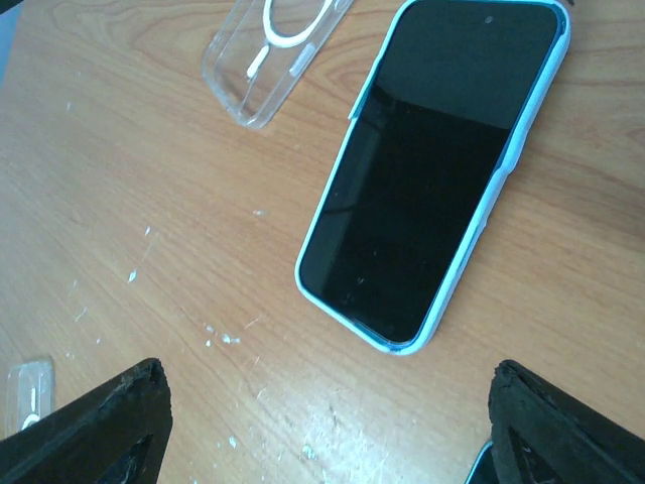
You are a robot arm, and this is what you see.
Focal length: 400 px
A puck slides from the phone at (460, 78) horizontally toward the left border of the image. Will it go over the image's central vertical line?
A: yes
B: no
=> A
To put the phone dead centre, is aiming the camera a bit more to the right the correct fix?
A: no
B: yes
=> B
